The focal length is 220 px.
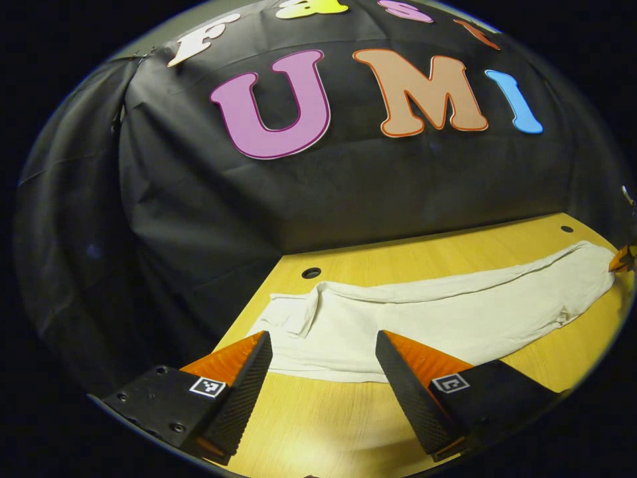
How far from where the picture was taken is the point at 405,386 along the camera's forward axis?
75mm

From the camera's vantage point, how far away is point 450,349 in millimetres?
197

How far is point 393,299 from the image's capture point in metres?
0.317

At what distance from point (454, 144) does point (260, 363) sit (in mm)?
530

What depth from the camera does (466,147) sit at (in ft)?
1.163

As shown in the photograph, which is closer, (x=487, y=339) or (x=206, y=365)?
(x=206, y=365)

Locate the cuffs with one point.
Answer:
[290, 315]

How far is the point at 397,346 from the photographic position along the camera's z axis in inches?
4.32

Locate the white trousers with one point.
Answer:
(430, 318)

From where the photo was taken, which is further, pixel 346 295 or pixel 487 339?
pixel 346 295

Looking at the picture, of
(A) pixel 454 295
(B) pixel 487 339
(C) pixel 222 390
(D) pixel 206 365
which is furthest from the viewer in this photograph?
(A) pixel 454 295

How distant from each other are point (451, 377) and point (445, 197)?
494mm

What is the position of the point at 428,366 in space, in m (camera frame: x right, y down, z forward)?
(0.057, 0.075, 0.080)

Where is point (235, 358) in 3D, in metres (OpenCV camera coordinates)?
(-0.048, 0.077, 0.096)

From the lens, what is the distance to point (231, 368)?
3.34 inches

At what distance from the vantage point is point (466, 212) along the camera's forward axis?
46.1 centimetres

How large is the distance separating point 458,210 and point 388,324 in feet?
1.286

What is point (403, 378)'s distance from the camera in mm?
81

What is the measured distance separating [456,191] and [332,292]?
40.2cm
